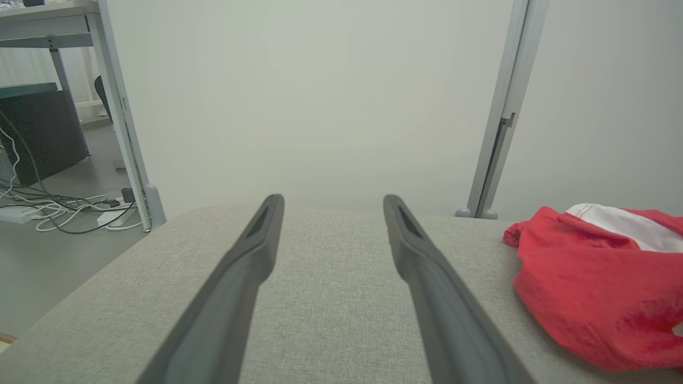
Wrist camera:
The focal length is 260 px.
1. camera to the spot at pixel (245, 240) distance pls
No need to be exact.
In camera coordinates, the spot at pixel (245, 240) has a depth of 8 centimetres.
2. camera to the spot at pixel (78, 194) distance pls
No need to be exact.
In camera coordinates, the spot at pixel (78, 194) has a depth of 123 centimetres.
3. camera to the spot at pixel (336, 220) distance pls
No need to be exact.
In camera coordinates, the spot at pixel (336, 220) has a depth of 43 centimetres.
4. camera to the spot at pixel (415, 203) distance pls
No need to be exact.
In camera coordinates, the spot at pixel (415, 203) has a depth of 73 centimetres.
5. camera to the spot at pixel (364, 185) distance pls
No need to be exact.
In camera coordinates, the spot at pixel (364, 185) has a depth of 73 centimetres.
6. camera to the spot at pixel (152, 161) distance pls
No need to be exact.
In camera coordinates, the spot at pixel (152, 161) has a depth of 79 centimetres.
